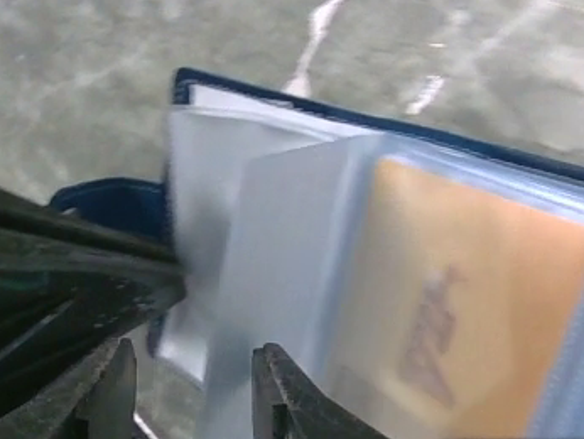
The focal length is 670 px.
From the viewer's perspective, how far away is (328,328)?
179 mm

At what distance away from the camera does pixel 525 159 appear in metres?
0.158

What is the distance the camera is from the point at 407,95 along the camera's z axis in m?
0.173

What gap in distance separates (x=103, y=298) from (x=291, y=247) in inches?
2.48

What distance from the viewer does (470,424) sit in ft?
0.516

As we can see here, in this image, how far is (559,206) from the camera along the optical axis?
5.55 inches

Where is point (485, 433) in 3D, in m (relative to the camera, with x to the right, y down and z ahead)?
(0.044, 0.049, 0.154)

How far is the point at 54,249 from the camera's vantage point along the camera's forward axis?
0.567 ft

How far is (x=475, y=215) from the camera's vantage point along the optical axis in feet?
0.495

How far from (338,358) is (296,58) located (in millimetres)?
84

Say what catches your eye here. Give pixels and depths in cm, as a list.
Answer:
- tan-gold credit card (476,311): 15.3 cm

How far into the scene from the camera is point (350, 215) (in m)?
0.169

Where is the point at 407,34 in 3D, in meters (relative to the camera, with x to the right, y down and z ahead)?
(0.028, -0.045, 0.171)

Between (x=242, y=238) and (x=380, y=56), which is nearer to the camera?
(x=242, y=238)

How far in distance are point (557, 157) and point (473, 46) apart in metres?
0.032

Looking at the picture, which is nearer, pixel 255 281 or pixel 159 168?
pixel 255 281

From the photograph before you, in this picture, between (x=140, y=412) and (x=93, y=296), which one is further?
(x=140, y=412)

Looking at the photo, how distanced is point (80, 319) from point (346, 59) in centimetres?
10.4
